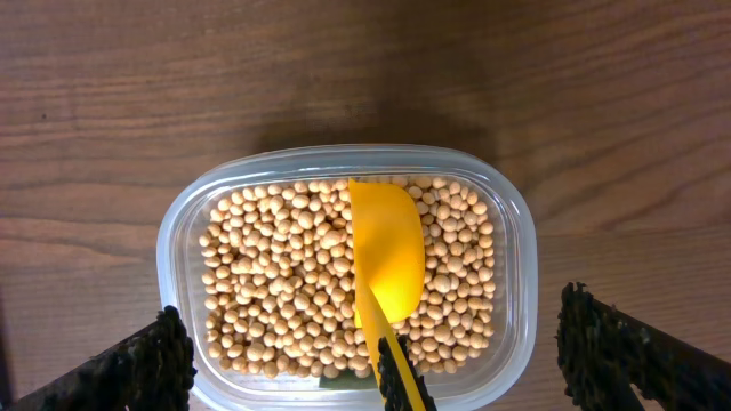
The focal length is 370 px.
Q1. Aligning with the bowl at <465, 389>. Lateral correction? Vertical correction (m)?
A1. 0.046 m to the right; 0.074 m down.

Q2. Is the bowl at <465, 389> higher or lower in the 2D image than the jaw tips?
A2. Lower.

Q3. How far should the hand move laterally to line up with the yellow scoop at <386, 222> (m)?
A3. 0.010 m to the right.

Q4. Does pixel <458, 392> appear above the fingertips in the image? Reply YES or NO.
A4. NO.

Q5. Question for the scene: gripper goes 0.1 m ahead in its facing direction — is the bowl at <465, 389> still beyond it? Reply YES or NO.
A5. NO.

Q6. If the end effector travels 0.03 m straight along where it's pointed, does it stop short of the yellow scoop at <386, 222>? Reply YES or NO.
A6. YES.

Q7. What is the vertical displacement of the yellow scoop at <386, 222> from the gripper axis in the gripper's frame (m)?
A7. 0.002 m up.

